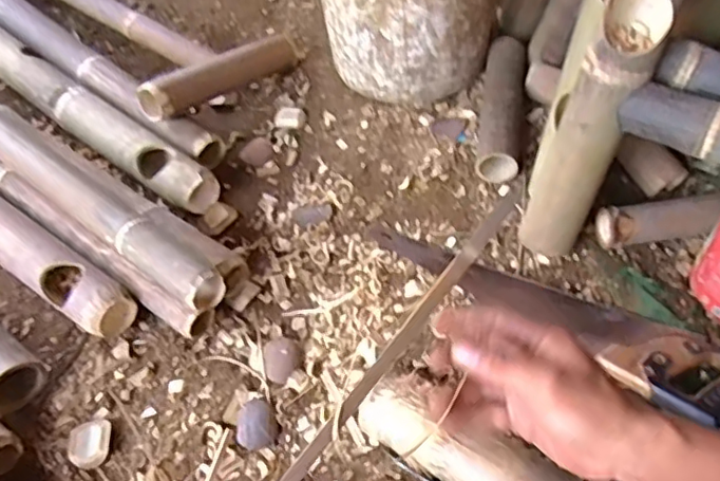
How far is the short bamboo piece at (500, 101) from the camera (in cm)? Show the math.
Endpoints: (507, 36), (496, 183)
Real size ≈ 23.0 cm
Size in the image = √((507 − 496)² + (183 − 36)²) = 147 px
Focal length ≈ 630 px
Distance = focal length × real size / size in the image = 630 × 23.0 / 147 = 98.6 cm
